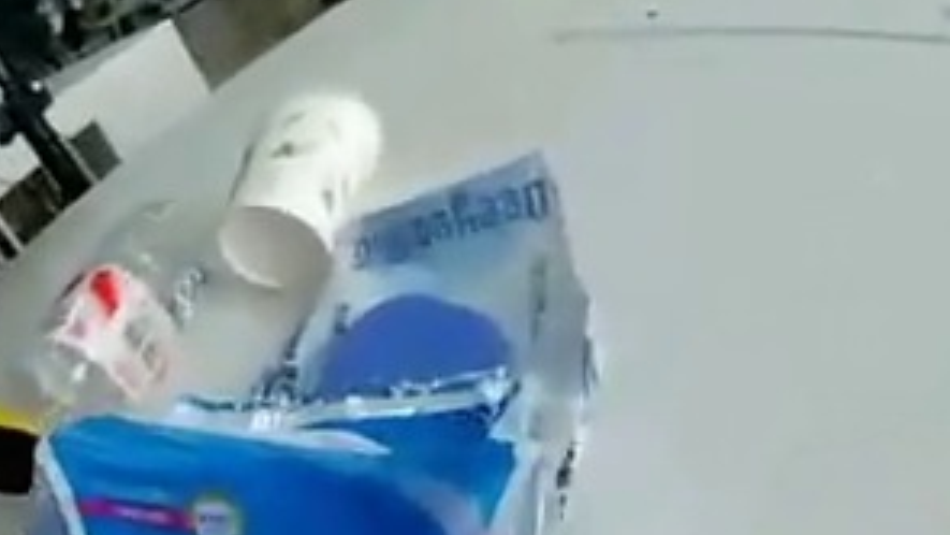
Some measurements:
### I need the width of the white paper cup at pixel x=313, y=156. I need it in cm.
5.2

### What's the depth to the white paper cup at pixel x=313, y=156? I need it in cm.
29.8

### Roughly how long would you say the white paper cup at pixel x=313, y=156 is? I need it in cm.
9.9

